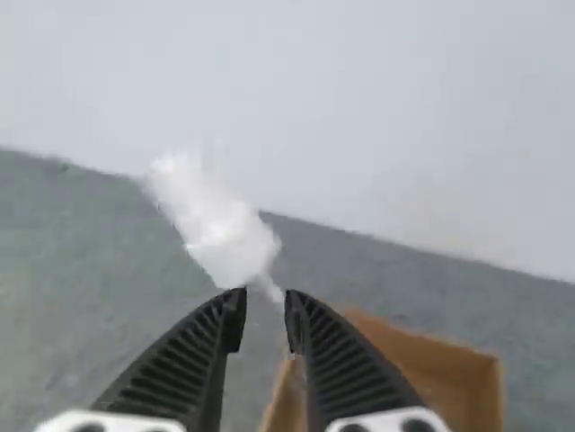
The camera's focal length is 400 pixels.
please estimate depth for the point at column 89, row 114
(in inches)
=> Close to 21.9in.
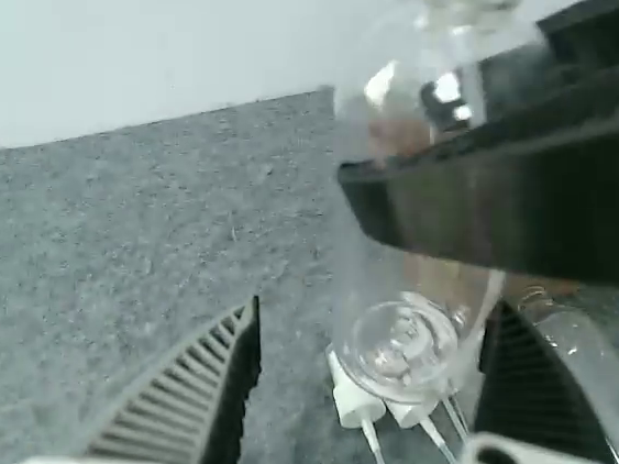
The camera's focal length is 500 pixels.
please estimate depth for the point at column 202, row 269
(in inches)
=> Close to 11.8in.
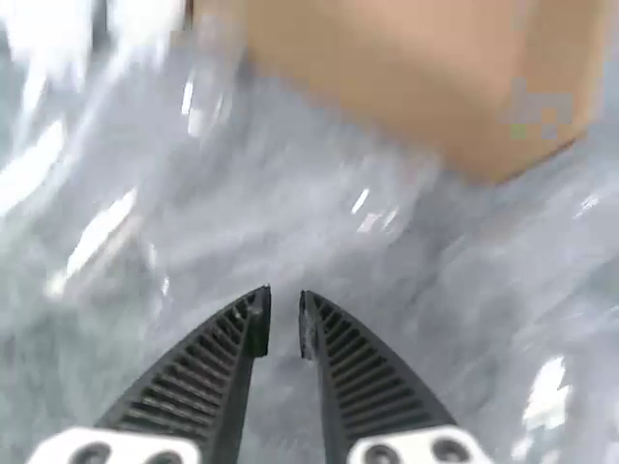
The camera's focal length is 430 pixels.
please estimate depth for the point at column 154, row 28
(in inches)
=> Close to 7.5in.
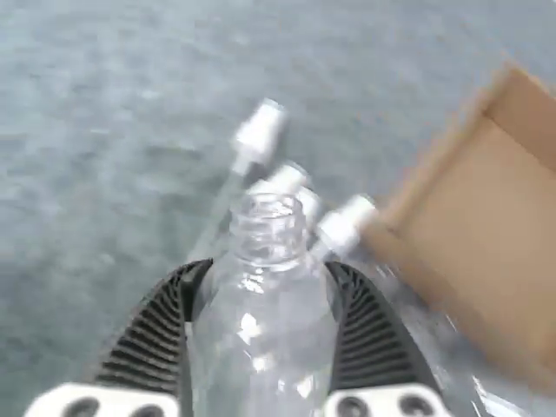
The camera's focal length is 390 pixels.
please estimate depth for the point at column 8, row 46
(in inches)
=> Close to 12.8in.
